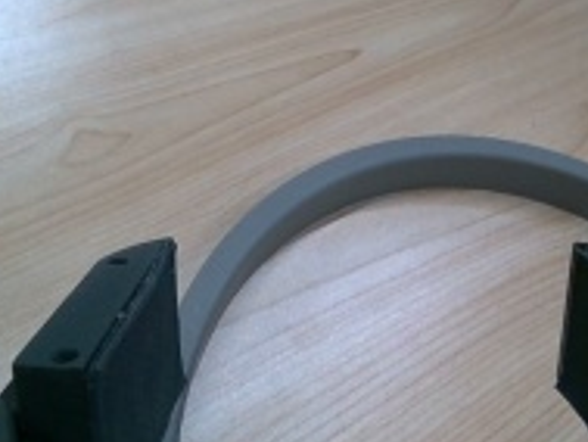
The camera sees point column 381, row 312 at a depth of 18.0 centimetres.
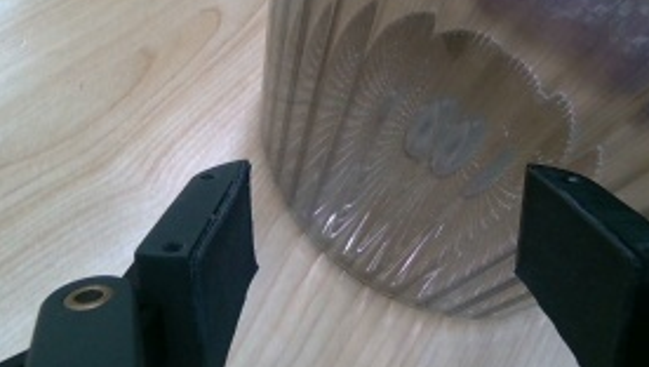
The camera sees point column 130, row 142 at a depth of 20.5 centimetres.
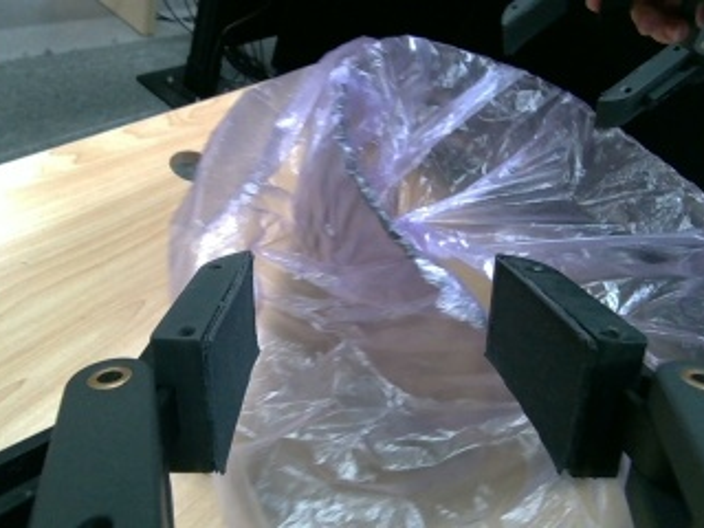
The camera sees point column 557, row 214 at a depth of 26.0 centimetres.
